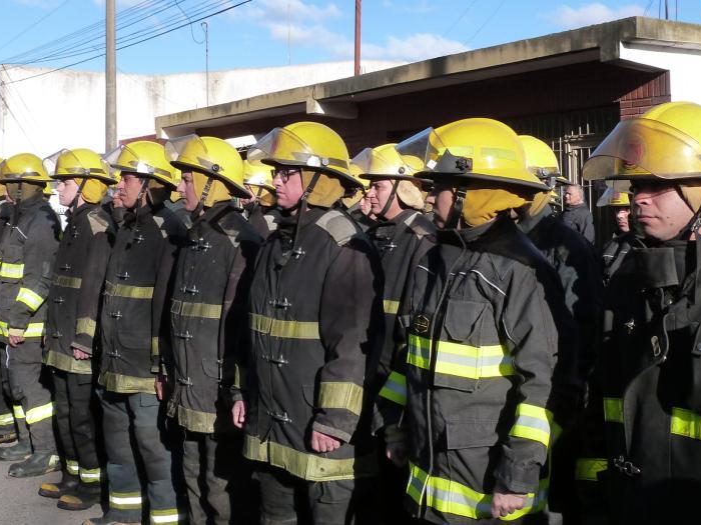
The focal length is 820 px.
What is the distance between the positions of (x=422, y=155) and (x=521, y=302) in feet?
5.75

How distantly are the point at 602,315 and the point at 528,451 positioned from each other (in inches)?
21.7

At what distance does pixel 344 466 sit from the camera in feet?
12.7

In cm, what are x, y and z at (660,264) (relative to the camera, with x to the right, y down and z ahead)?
(96, 1, 258)

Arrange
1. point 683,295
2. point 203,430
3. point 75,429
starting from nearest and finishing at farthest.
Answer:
1. point 683,295
2. point 203,430
3. point 75,429

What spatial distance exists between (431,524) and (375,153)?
10.5ft

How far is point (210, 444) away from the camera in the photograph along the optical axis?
4.74 metres

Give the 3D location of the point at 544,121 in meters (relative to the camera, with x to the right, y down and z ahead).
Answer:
(2.39, -1.75, 10.25)

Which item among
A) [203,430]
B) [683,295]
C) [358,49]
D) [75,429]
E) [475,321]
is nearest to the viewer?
[683,295]

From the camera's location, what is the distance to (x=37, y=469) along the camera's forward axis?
23.0 feet

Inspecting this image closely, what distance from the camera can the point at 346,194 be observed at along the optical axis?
4581mm

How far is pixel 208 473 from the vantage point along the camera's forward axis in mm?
4791

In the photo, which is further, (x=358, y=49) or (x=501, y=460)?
(x=358, y=49)

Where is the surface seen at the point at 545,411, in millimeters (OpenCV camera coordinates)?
(693, 531, 2953)

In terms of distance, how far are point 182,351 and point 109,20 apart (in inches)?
565

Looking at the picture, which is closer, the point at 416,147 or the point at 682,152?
the point at 682,152

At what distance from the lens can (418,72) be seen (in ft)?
36.4

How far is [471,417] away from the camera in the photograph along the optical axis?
3071 millimetres

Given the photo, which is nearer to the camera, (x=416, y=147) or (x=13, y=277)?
(x=416, y=147)

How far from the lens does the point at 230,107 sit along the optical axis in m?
15.9

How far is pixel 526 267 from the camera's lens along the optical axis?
3.14m

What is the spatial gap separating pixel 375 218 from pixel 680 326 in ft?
13.9

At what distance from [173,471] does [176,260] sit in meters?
1.44
